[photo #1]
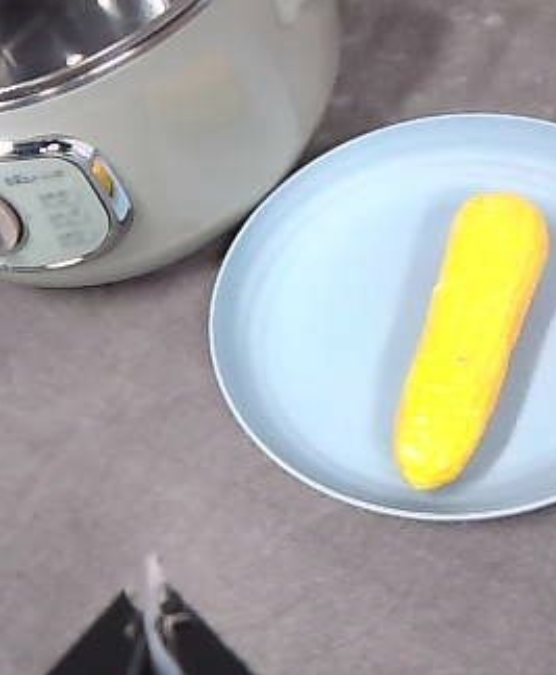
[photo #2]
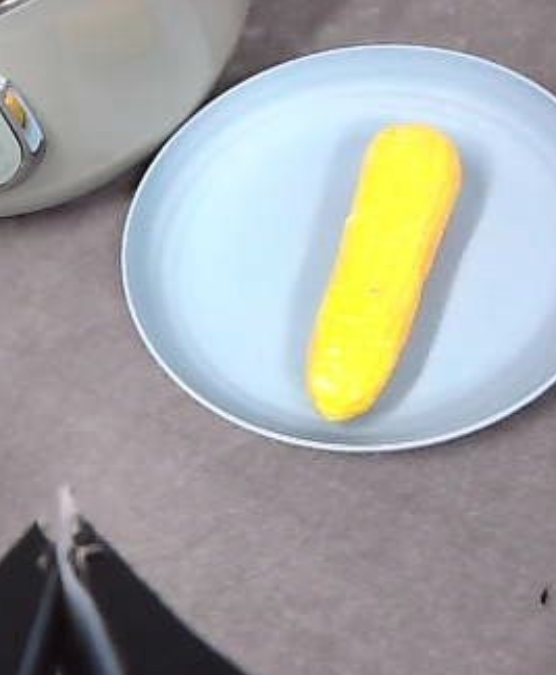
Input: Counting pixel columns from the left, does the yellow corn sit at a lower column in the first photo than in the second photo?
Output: No
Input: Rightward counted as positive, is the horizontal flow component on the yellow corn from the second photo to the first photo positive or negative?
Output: Positive
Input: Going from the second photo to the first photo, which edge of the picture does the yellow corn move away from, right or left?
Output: Left
